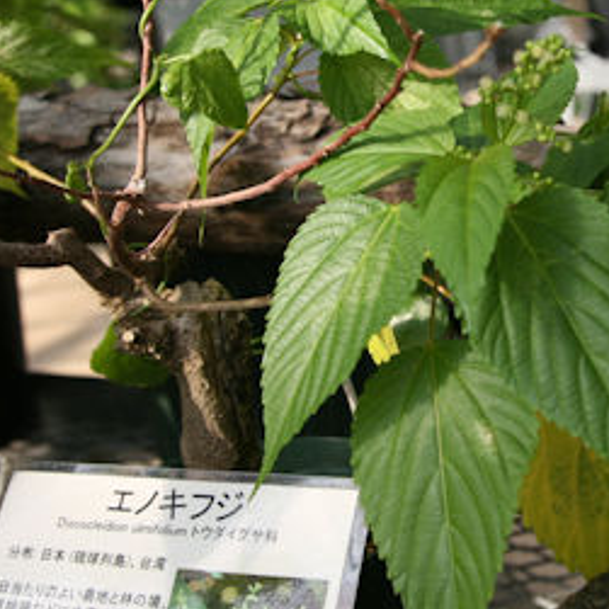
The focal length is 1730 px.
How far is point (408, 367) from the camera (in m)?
0.571
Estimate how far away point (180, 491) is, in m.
0.629
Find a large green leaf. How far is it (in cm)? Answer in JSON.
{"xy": [440, 486], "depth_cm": 54.5}
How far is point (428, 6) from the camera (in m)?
0.626
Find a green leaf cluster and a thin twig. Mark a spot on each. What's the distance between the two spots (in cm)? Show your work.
Green leaf cluster: pixel (518, 297), depth ≈ 53.8 cm
Thin twig: pixel (306, 161), depth ≈ 59.0 cm
Gap across the image ≈ 8.5 cm
Depth gap = 59.0 - 53.8 = 5.2 cm
Distance = sqrt(gap across the image^2 + depth gap^2) = sqrt(8.5^2 + 5.2^2) = 10.0 cm
